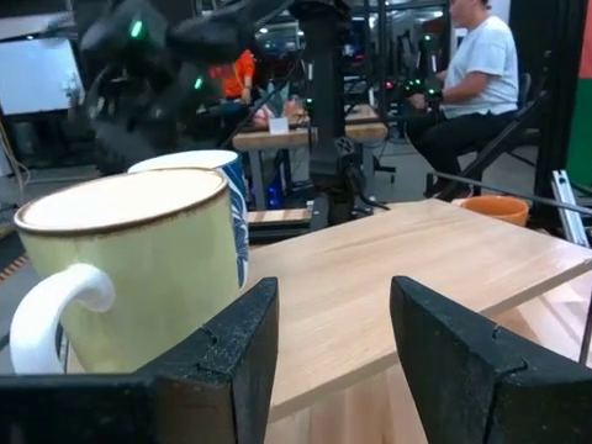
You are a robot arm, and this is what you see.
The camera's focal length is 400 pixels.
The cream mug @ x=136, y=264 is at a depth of 15.8 centimeters.
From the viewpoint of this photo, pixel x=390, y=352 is 24.4 centimeters away.
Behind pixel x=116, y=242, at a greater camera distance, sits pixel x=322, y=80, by 44.3 centimeters.
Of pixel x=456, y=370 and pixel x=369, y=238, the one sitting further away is pixel x=369, y=238.
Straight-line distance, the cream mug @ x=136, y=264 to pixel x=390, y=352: 16.1 centimeters.
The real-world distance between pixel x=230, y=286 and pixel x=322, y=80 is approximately 46.9 centimeters.
